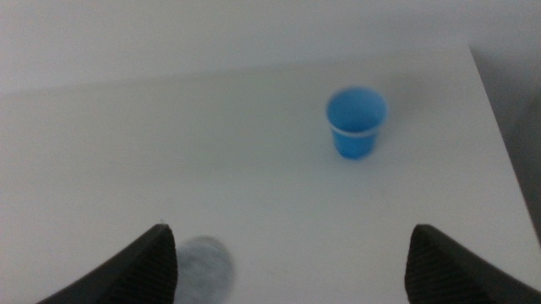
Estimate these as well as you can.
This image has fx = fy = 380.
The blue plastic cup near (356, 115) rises 7.8 cm from the table.
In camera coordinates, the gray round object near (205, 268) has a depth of 44.1 cm.
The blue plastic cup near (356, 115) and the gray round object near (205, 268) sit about 25.9 cm from each other.
